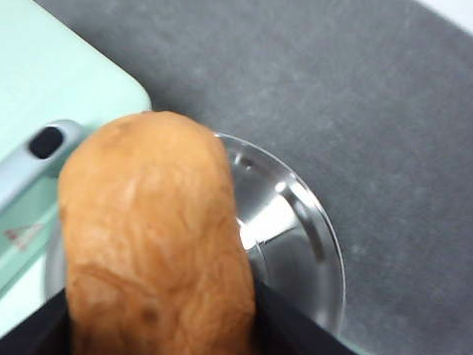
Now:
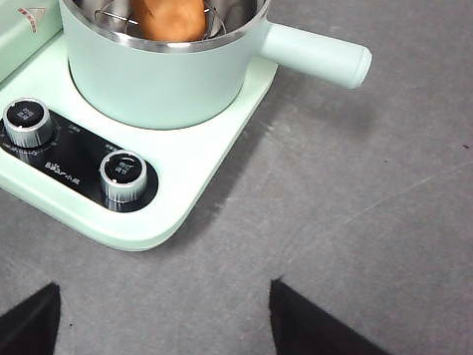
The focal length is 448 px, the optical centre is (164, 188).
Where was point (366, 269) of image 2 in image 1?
out of view
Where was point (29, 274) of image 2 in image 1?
out of view
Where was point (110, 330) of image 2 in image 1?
out of view
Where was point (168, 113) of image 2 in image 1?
out of view
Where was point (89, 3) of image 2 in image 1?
hidden
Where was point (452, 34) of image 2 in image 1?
out of view
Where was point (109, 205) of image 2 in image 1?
out of view
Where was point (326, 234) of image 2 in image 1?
out of view
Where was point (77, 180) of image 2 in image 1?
out of view
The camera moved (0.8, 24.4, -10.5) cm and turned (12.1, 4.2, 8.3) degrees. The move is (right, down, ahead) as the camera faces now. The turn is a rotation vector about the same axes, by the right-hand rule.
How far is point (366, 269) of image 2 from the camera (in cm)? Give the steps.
In image 1: out of view, so can't triangulate
Depth ≈ 36.8 cm
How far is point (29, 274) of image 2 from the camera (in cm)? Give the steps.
In image 1: out of view, so can't triangulate
Depth ≈ 34.5 cm
